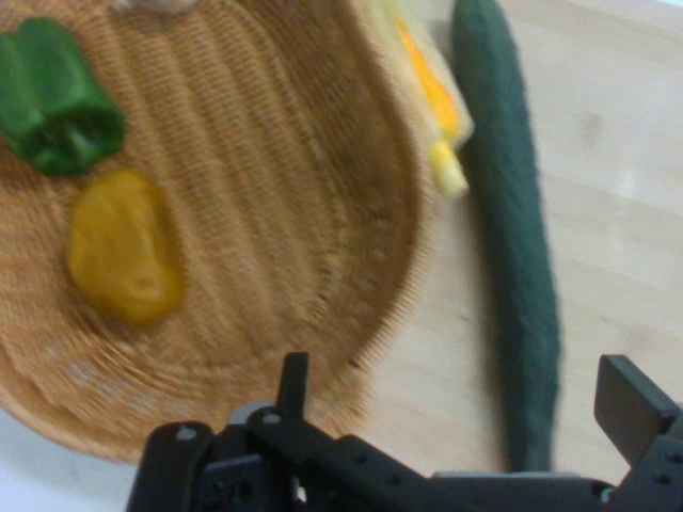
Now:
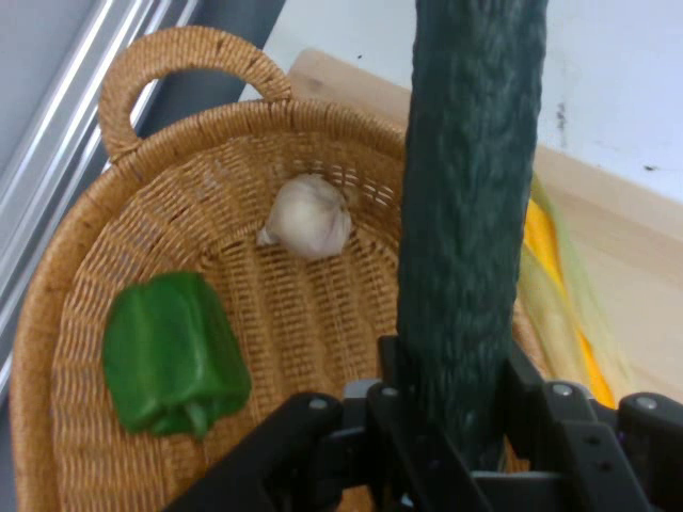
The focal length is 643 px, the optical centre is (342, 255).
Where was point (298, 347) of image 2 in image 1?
[166, 95]
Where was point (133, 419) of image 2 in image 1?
[19, 129]
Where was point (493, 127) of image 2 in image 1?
out of view
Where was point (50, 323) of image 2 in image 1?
out of view
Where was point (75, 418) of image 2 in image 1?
out of view
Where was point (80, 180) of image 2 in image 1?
out of view
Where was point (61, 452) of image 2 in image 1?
out of view
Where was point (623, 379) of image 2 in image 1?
[433, 50]
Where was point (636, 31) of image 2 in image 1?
out of view
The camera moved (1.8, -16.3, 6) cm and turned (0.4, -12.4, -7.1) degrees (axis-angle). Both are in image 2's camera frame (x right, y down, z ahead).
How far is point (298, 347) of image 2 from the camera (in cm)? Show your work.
In image 1: (166, 95)
Lens distortion: small
Without the rotation = (166, 95) rotated by (-0.4, 12.4, 7.1) degrees = (329, 93)
Shift in y = 93 - 347 = -254 px
Pixels from centre = 93 - 255 = -162 px
Depth = (focal length * move down - pixels from centre * move ahead) / shift = (643 * (-16.3) - (-162) * 6) / (-254) = (-10480.9 - (-972)) / (-254) = -9508.9 / (-254) = 37.4 cm
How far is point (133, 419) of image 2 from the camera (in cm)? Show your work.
In image 1: (19, 129)
Lens distortion: small
Without the rotation = (19, 129) rotated by (-0.4, 12.4, 7.1) degrees = (194, 115)
Shift in y = 115 - 419 = -304 px
Pixels from centre = 115 - 255 = -140 px
Depth = (focal length * move down - pixels from centre * move ahead) / shift = (643 * (-16.3) - (-140) * 6) / (-304) = (-10480.9 - (-840)) / (-304) = -9640.9 / (-304) = 31.7 cm
